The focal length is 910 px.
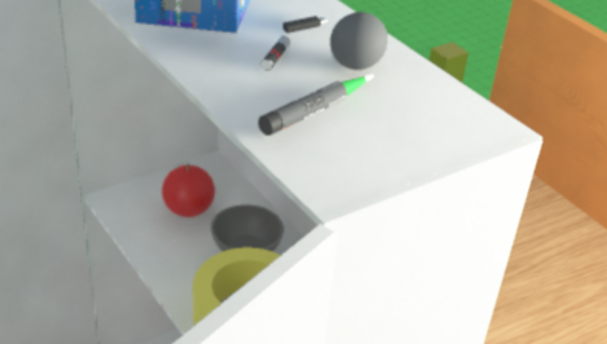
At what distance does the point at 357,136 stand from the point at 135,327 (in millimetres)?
690

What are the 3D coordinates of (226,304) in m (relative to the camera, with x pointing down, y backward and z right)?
(0.079, -0.537, -0.046)

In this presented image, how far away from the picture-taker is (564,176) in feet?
5.354

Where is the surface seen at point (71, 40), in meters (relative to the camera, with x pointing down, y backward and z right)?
(-0.142, -0.958, -0.248)

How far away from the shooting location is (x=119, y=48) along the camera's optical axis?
99.9 centimetres

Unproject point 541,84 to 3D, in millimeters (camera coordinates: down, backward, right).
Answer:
(-148, -1618, 399)

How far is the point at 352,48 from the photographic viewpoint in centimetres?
73.2

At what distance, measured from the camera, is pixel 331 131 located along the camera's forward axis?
0.689 meters

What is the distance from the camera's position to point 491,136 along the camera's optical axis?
0.696 meters

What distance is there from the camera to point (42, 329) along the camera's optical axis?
112.5 cm

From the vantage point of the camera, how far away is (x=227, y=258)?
0.940 metres

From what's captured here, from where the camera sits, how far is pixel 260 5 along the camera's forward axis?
84.6cm

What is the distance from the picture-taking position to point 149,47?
0.776 meters
